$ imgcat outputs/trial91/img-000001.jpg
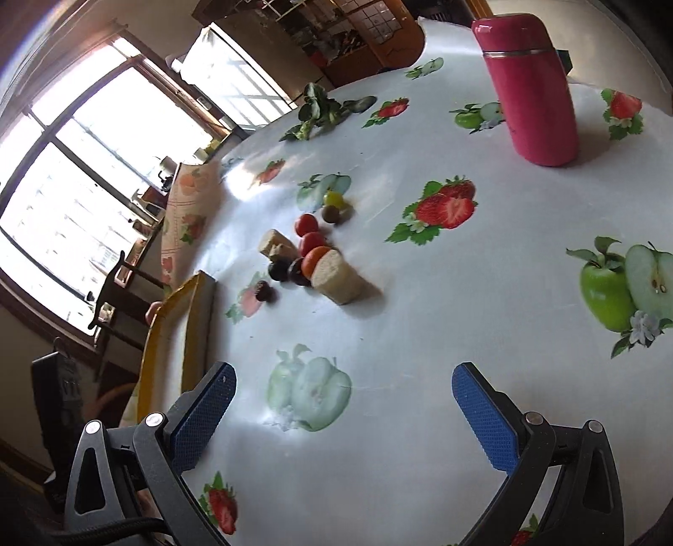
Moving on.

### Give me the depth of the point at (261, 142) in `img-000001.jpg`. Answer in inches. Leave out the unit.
20.7

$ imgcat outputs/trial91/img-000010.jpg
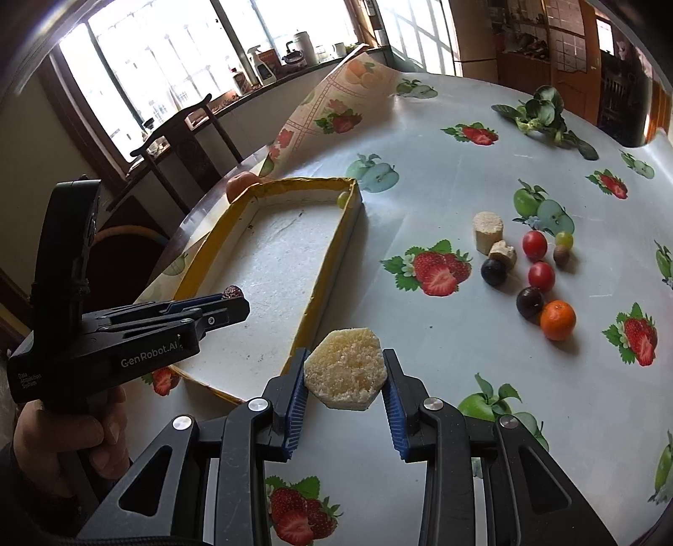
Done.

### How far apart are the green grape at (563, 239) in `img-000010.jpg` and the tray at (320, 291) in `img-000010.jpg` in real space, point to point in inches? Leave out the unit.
10.6

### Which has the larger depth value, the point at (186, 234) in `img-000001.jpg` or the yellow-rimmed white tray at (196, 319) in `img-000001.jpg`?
point at (186, 234) in `img-000001.jpg`

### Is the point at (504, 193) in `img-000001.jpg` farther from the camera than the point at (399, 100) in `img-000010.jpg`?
no

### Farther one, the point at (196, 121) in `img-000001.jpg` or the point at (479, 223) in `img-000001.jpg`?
point at (196, 121) in `img-000001.jpg`

